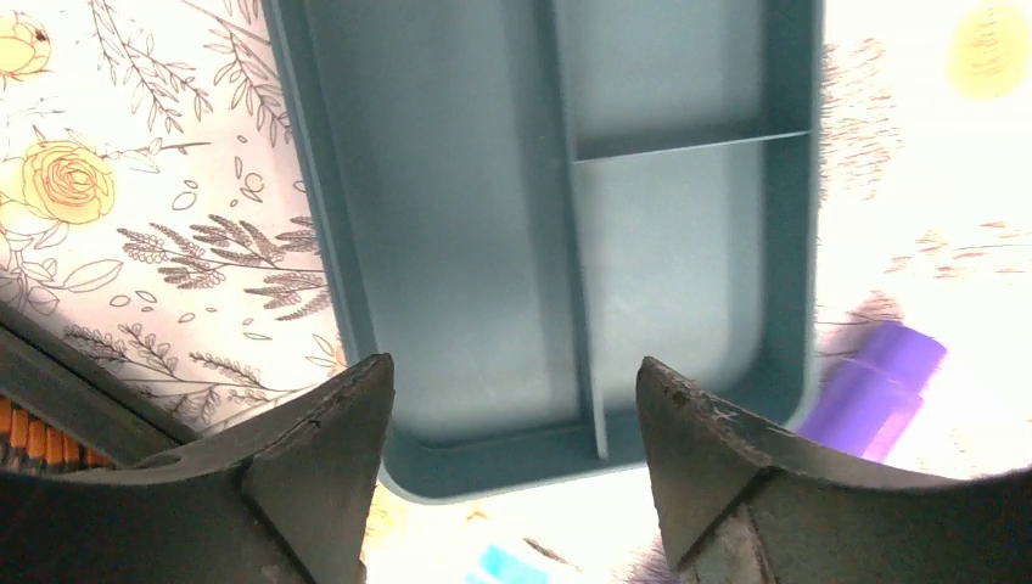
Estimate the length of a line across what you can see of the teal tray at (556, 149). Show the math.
True size ≈ 16.4 cm
Edge pixels: (324, 250), (813, 250)
Size in the image = 813 - 324 = 489 px
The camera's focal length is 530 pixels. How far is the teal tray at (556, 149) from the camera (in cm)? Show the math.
Distance from the camera = focal length * true size / size in the image = 530 * 16.4 / 489 = 17.8 cm
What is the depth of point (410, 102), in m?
0.17
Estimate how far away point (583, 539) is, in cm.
22.3
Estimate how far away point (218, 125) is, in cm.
16.6
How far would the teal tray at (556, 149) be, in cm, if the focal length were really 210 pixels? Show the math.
Distance from the camera = focal length * true size / size in the image = 210 * 16.4 / 489 = 7.0 cm
